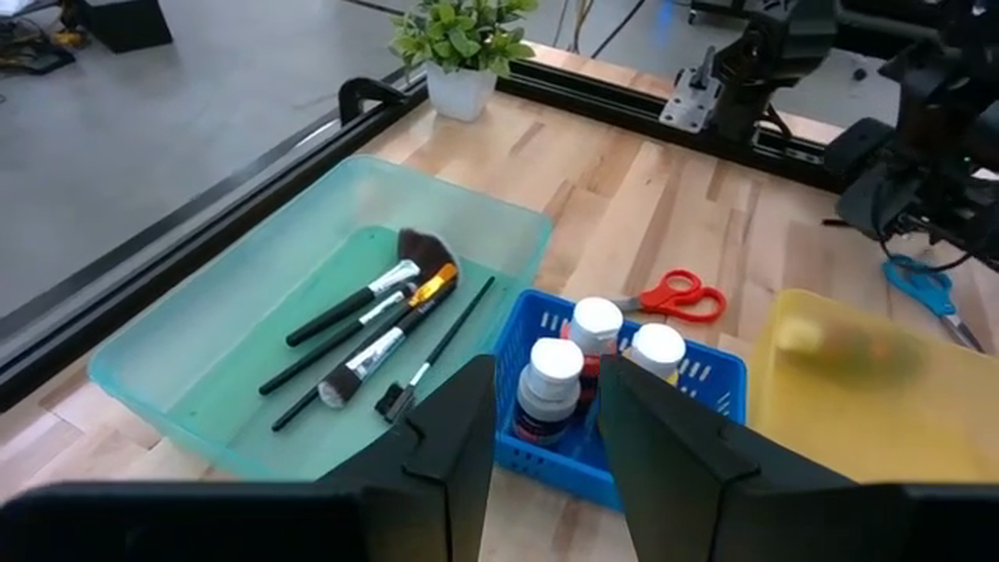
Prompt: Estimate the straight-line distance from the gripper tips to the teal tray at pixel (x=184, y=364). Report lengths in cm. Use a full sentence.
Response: The teal tray sits 31 cm from the gripper's fingertips.

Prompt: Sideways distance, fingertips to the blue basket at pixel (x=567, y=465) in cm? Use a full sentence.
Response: In the left-right direction, the blue basket is displaced from the claw by 2 cm right.

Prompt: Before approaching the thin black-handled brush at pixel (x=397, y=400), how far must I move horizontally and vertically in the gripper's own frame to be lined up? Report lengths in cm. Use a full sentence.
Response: To line the gripper up with the thin black-handled brush at pixel (x=397, y=400) in its own frame, it should move 8 cm left and 13 cm down.

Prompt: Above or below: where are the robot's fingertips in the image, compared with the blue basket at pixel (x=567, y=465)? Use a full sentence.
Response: In the image, the robot's fingertips are above the blue basket at pixel (x=567, y=465).

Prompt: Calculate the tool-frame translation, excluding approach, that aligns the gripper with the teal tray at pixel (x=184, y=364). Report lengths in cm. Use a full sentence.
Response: To line the gripper up with the teal tray at pixel (x=184, y=364) in its own frame, it should move 22 cm left and 11 cm down.

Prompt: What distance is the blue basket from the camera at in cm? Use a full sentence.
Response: The blue basket is at a depth of 27 cm.

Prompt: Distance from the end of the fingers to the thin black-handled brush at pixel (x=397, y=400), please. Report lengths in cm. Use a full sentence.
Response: The separation between the fingertips and the thin black-handled brush at pixel (x=397, y=400) measures 25 cm.

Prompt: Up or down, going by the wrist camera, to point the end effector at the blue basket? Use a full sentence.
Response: To point straight at the blue basket, the robot's hand shifts in its camera picture down.

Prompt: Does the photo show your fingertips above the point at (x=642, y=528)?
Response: Yes.

